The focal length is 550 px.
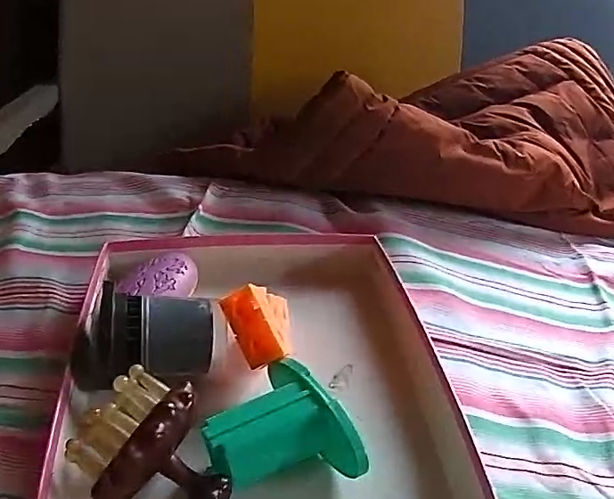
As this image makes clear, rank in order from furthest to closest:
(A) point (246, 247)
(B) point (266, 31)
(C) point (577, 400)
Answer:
(B) point (266, 31) → (A) point (246, 247) → (C) point (577, 400)

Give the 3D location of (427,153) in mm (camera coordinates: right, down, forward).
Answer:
(106, -88, 474)

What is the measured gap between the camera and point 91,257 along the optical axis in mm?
401

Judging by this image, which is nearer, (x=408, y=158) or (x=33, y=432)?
(x=33, y=432)

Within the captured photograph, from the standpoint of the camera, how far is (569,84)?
659 mm

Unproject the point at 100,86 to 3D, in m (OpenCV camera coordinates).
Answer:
(-0.383, -0.339, 0.996)

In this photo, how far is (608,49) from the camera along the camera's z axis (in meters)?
0.971

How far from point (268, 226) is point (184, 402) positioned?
258 millimetres

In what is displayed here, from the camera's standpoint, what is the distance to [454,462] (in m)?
0.241

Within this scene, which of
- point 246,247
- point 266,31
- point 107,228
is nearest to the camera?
point 246,247

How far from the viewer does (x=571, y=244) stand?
1.658ft

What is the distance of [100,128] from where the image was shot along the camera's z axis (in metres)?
1.026

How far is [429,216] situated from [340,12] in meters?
0.613

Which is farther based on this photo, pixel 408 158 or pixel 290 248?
pixel 408 158

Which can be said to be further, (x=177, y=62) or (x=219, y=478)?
(x=177, y=62)

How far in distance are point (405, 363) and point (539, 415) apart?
0.290 feet

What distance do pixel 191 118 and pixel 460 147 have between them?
658 millimetres

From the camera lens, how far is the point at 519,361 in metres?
0.340

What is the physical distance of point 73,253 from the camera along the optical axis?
0.405 m

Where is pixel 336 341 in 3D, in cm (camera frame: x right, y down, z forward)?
(1.8, 5.5, 32.8)

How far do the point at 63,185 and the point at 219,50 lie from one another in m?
0.562

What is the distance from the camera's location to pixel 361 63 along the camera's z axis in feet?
3.232

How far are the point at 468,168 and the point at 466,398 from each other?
249 mm
